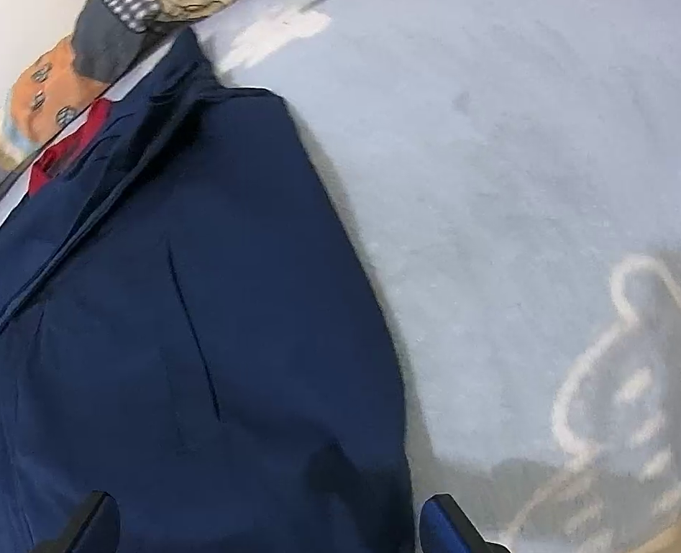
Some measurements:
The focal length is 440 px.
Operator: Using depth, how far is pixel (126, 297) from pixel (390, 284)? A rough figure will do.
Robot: 17 cm
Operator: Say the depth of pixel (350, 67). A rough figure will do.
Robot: 29 cm
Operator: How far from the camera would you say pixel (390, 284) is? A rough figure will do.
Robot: 18 cm
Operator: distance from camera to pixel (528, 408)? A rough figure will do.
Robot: 14 cm
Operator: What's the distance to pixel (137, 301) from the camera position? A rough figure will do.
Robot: 25 cm
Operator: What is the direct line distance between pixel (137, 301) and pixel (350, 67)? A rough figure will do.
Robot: 21 cm
